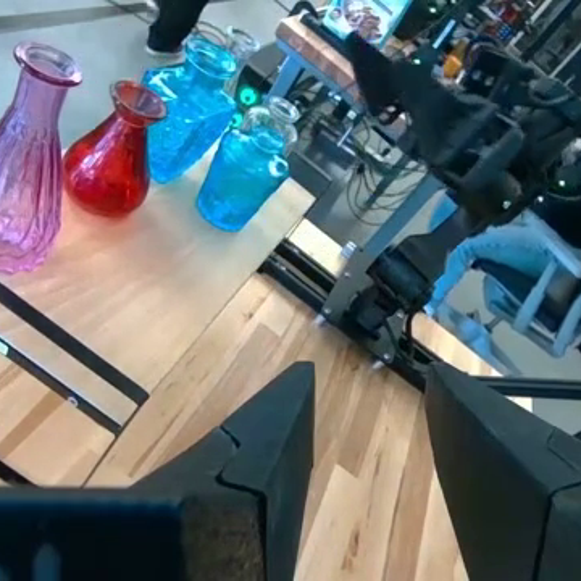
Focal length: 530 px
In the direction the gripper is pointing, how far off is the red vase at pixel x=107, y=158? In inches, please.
12.6 in
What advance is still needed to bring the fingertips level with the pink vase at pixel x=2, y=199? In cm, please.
22.2 cm
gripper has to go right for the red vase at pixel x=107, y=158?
No
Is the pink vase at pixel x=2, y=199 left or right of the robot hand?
Left
